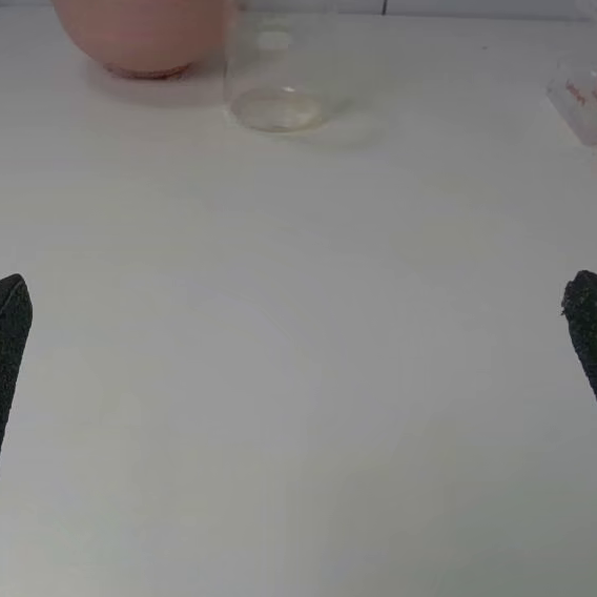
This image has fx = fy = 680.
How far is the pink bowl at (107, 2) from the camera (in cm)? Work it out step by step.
Real size ≈ 12.0 cm
Edge pixels: (56, 10), (225, 10)
Apparent size = 225 - 56 = 169 px
Depth = focal length · real size / apparent size = 680 · 12.0 / 169 = 48.3 cm
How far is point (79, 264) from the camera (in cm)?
36.0
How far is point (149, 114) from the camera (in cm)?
48.2
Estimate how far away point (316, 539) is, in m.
0.245
